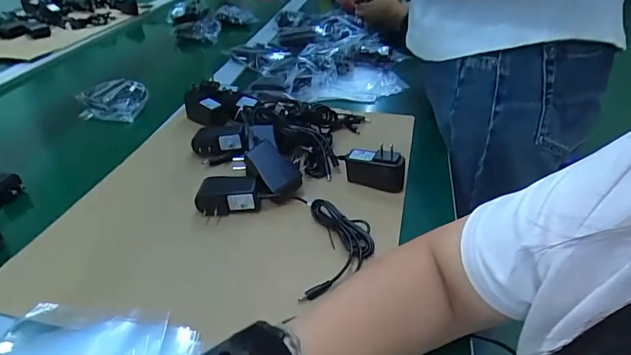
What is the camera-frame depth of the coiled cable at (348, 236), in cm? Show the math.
Opposite edges: (315, 199), (315, 298)
Physical span across the view ≈ 10.5 cm
Span in pixels = 298 − 199 = 99 px
Focal length ≈ 430 px
Distance from the camera = focal length × physical span ÷ span in pixels = 430 × 10.5 ÷ 99 = 45.6 cm
